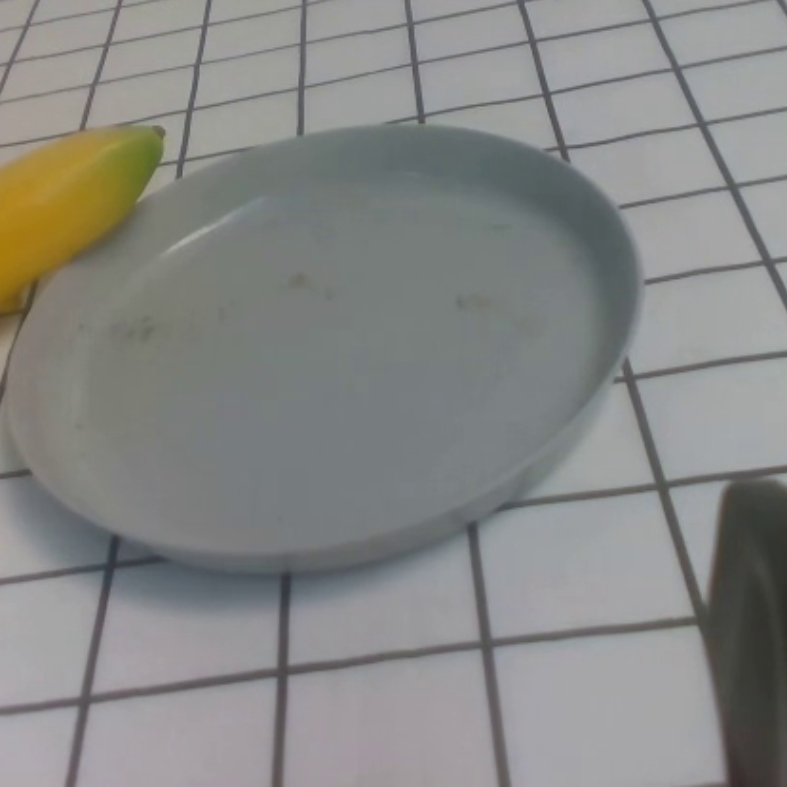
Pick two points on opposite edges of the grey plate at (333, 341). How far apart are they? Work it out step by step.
Real size: about 17.9 cm
Opposite edges: (11, 429), (640, 272)
Size in pixels = sqrt((640 - 11)^2 + (429 - 272)^2) = 648 px
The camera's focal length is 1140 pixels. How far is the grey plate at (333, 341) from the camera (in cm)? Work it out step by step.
Depth = focal length * real size / size in pixels = 1140 * 17.9 / 648 = 31.5 cm
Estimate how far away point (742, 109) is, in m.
0.40
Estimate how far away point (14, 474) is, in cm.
32.8
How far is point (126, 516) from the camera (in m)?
0.30
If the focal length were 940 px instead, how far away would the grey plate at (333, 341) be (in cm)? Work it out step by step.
Depth = focal length * real size / size in pixels = 940 * 17.9 / 648 = 26.0 cm
